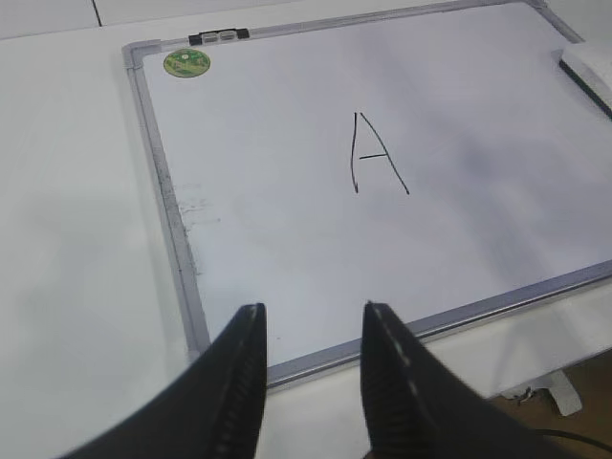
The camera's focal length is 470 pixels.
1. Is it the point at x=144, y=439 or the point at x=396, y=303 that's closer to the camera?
The point at x=144, y=439.
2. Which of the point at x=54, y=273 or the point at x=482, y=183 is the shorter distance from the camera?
The point at x=54, y=273.
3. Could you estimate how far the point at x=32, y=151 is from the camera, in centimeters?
47.0 cm.
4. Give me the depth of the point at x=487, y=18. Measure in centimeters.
67.7 cm.
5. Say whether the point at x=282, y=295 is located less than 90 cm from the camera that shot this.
Yes.
